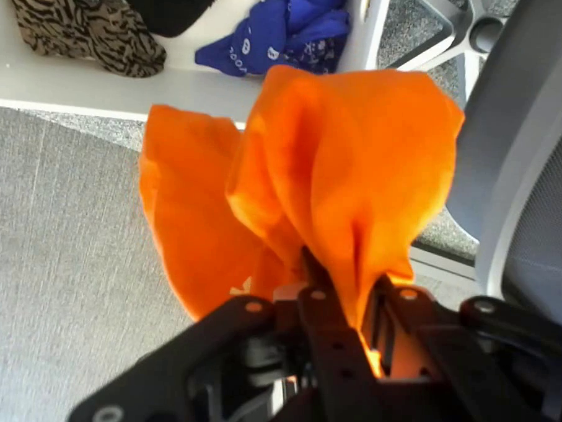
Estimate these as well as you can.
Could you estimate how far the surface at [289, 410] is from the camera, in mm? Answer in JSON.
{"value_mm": 88}
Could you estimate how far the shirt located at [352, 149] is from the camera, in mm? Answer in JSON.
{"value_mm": 143}
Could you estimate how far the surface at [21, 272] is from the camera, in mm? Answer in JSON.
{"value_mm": 1488}
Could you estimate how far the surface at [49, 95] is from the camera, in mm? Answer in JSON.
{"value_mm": 428}
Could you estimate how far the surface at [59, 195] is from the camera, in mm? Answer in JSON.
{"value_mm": 1351}
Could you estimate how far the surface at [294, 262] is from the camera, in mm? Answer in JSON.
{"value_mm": 155}
